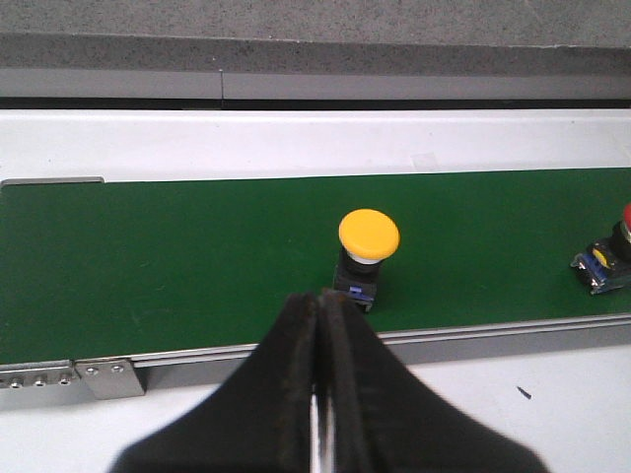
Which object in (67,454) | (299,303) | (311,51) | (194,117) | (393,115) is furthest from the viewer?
(393,115)

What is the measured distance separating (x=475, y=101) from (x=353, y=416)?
23.57 inches

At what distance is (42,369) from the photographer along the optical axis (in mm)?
298

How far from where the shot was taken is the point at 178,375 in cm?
37.3

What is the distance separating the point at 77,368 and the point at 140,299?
56mm

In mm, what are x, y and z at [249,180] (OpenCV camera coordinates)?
(-56, -29, 409)

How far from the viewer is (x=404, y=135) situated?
56.8 cm

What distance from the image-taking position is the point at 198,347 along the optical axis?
318mm

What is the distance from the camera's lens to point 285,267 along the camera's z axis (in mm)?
362

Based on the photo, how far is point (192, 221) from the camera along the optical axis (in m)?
0.379

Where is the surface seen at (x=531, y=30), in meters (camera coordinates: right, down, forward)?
(0.246, -0.210, 0.556)

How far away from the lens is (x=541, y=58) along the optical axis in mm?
550

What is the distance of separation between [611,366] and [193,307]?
0.354 meters

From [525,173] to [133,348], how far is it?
14.23 inches

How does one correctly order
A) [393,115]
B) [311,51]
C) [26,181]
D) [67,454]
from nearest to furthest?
1. [67,454]
2. [26,181]
3. [311,51]
4. [393,115]

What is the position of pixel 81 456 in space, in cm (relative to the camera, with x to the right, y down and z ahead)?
(-16.1, 16.5, 33.3)

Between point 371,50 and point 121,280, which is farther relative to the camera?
point 371,50

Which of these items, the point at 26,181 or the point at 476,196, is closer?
the point at 26,181

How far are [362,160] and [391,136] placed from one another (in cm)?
5.6

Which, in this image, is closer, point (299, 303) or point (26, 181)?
point (299, 303)

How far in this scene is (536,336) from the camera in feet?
1.402

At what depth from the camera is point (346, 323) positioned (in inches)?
3.82

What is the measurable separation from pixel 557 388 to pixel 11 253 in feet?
1.419
